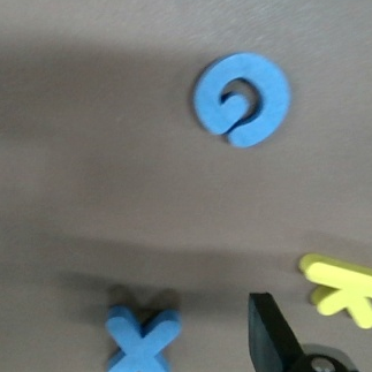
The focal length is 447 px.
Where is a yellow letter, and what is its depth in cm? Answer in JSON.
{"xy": [343, 290], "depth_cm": 16.6}
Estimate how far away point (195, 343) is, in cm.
18.0
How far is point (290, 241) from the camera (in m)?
0.171
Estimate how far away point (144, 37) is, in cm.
15.5
